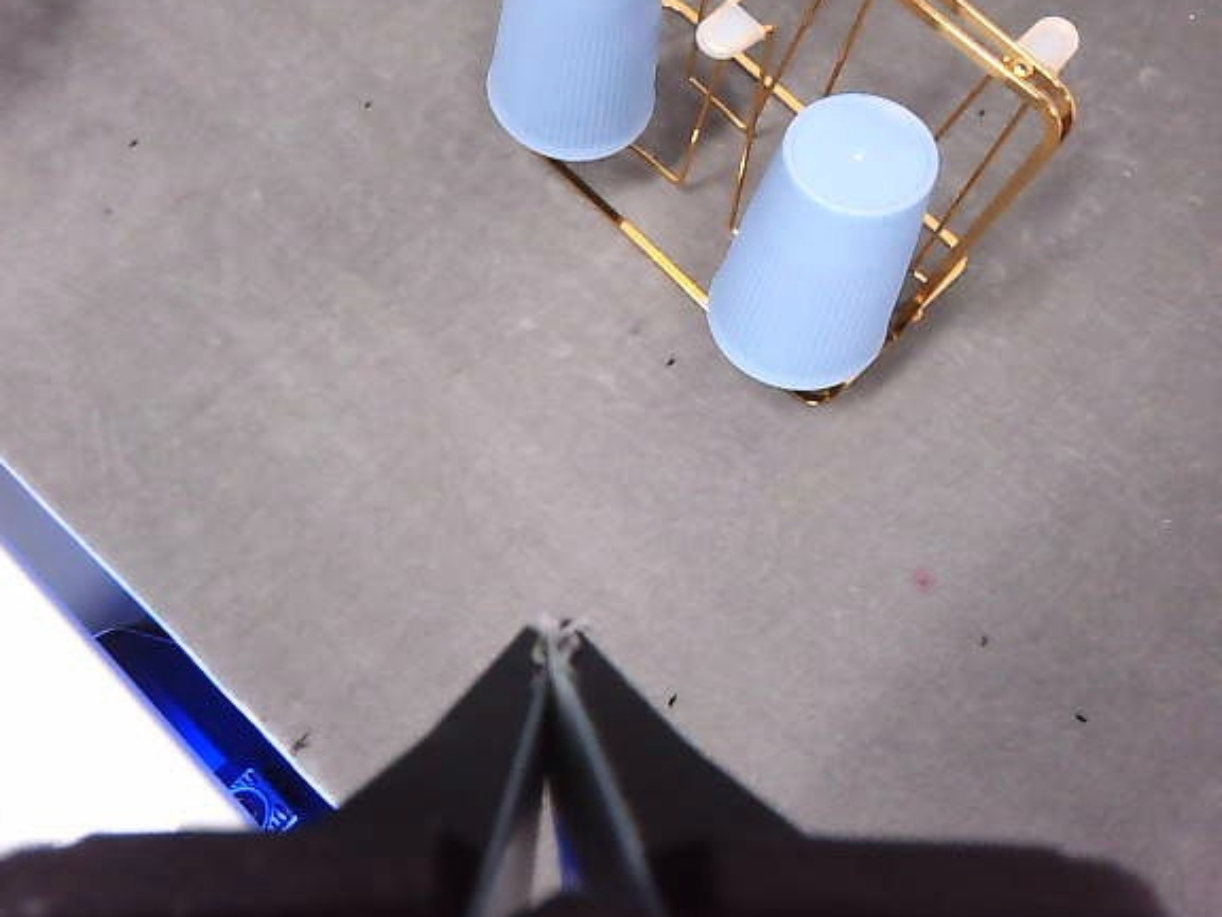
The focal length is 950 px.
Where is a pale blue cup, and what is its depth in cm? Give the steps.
Pixel: (809, 281)
Endpoints: (773, 385), (869, 97)
Size in pixels = √((869 - 773)² + (385 - 97)²) = 304 px
Actual size ≈ 12.5 cm
Depth = focal length · actual size / size in pixels = 950 · 12.5 / 304 = 39.1 cm
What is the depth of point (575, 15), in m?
0.391
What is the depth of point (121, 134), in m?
0.497
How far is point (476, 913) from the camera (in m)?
0.075
